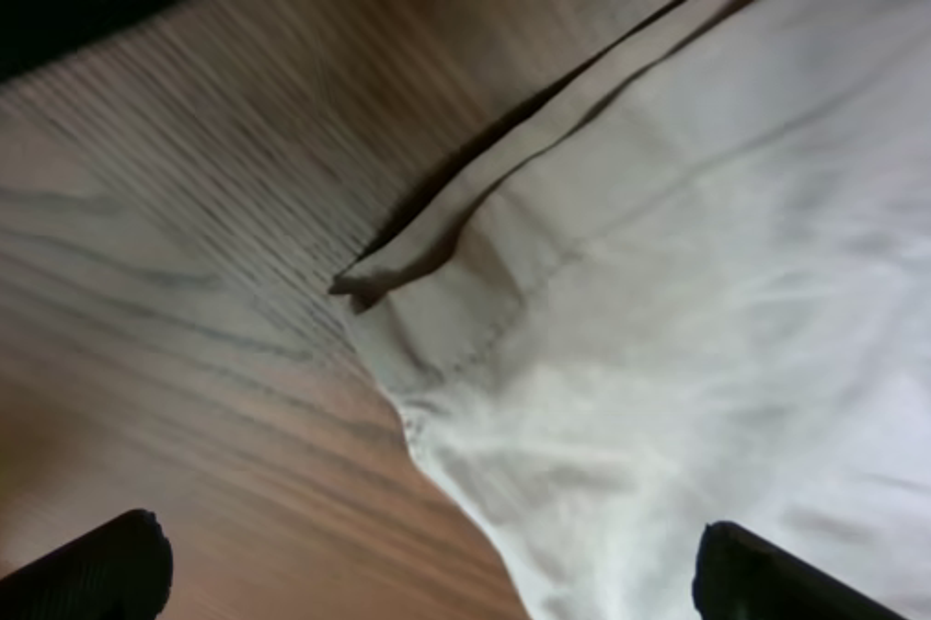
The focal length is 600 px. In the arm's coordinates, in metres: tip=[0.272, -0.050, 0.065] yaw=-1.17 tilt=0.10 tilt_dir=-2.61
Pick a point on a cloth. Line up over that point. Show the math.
Cloth: pixel (681, 321)
Spot straight below the gripper: (426, 306)
Offset right in the picture ≈ 0.069 m
Offset up in the picture ≈ -0.003 m
Picture right, in the arm's axes = (cos(yaw), sin(yaw)) = (cos(-1.17), sin(-1.17)) = (0.390, -0.921)
Picture up, in the arm's axes = (-sin(yaw), cos(yaw)) = (0.921, 0.390)
Move = offset right * picture right + offset up * picture up = 0.069 * (0.390, -0.921) + (-0.003) * (0.921, 0.390) = (0.024, -0.065) m
Goal = tip + move = (0.272, -0.050) + (0.024, -0.065) = (0.296, -0.115) m
Distance to move = sqrt(0.024^2 + (-0.065)^2) = 0.069 m
Lined up before moving (within 0.02 m)? 0.069 >= 0.02, so no
